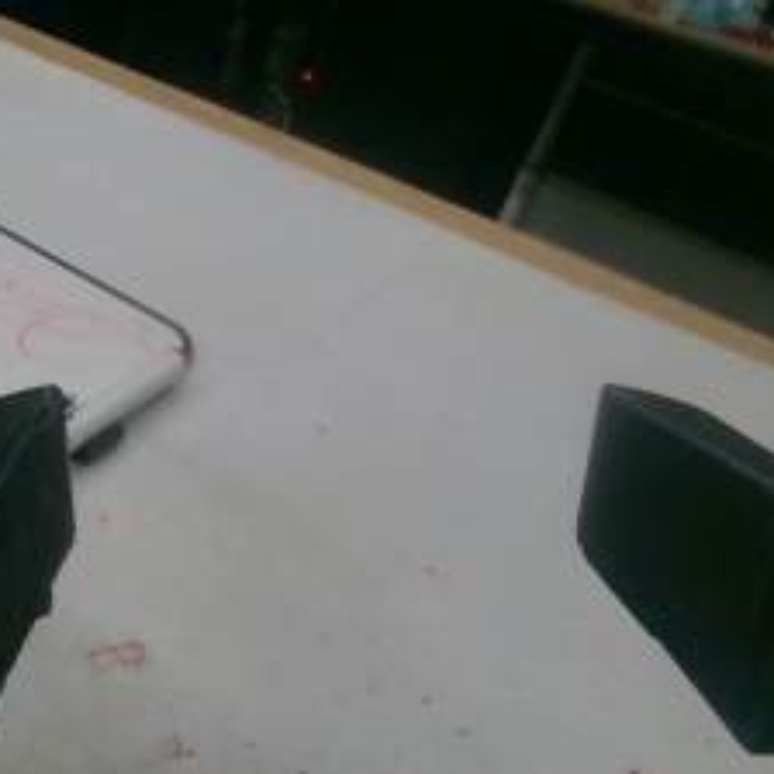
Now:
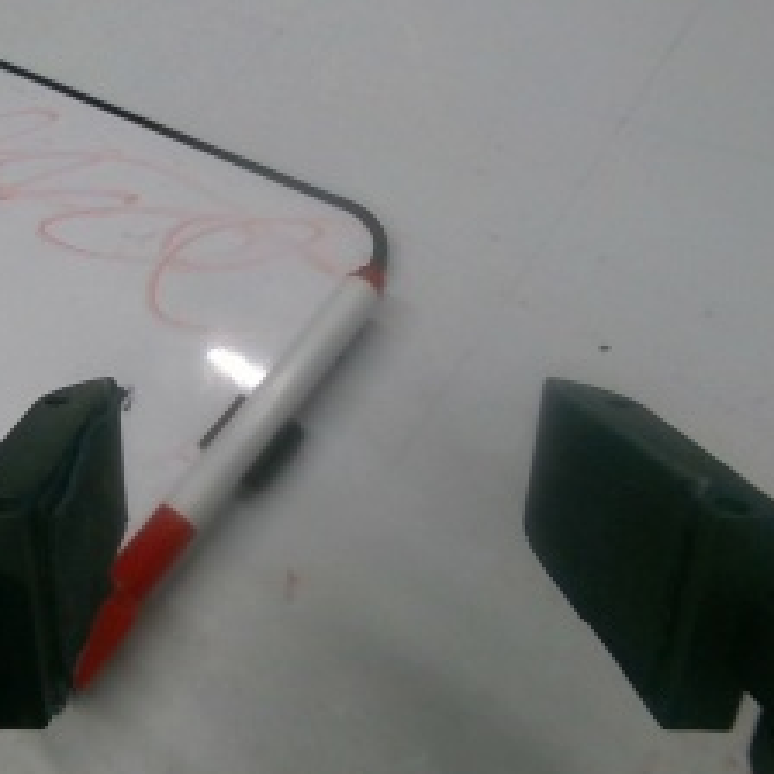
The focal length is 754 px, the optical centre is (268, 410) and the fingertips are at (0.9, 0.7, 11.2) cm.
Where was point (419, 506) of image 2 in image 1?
[198, 490]
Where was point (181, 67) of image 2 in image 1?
[59, 222]
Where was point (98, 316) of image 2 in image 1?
out of view
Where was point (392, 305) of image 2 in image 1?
[190, 381]
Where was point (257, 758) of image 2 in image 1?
[64, 615]
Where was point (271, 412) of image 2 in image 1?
[102, 415]
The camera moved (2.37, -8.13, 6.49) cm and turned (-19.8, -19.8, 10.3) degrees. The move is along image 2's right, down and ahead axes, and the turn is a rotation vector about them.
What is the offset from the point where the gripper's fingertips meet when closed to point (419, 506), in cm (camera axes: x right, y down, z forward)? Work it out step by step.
In image 1: (198, 490)
Lens distortion: small
With the camera's turn undone = (198, 490) rotated by (19.8, 19.8, -10.3) degrees = (457, 210)
Parallax in y = 210 − 506 = -296 px
Pixels from centre = 210 − 410 = -200 px
Depth = (focal length × move down − pixels from centre × move ahead) ÷ parallax = (754 × (-8.13) − (-200) × 6.49) ÷ (-296) = (-6130.02 − (-1298)) ÷ (-296) = -4832.02 ÷ (-296) = 16.3 cm
Right of the camera = (x − centre x) × depth ÷ focal length = (419 − 268) × 16.3 ÷ 754 = 3.3 cm
Down from the camera = (y − centre y) × depth ÷ focal length = (506 − 410) × 16.3 ÷ 754 = 2.1 cm
Offset = (right, down, depth) − fingertips = (3.3, 2.1, 16.3) − (0.9, 0.7, 11.2) = (2.4, 1.4, 5.1) cm
If I closed now, would that point be between the fingertips? no
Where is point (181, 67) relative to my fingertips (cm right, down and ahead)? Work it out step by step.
In image 1: (59, 222)
Lens distortion: small
With the camera's turn undone = (59, 222) rotated by (19.8, 19.8, -10.3) degrees = (256, -55)
Parallax in y = -55 − 67 = -122 px
Pixels from centre = -55 − 410 = -465 px
Depth = (focal length × move down − pixels from centre × move ahead) ÷ parallax = (754 × (-8.13) − (-465) × 6.49) ÷ (-122) = (-6130.02 − (-3017.85)) ÷ (-122) = -3112.17 ÷ (-122) = 25.5 cm
Right of the camera = (x − centre x) × depth ÷ focal length = (181 − 268) × 25.5 ÷ 754 = -2.9 cm
Down from the camera = (y − centre y) × depth ÷ focal length = (67 − 410) × 25.5 ÷ 754 = -11.6 cm
Offset = (right, down, depth) − fingertips = (-2.9, -11.6, 25.5) − (0.9, 0.7, 11.2) = (-3.8, -12.3, 14.3) cm
If I closed now, would that point be between the fingertips? no
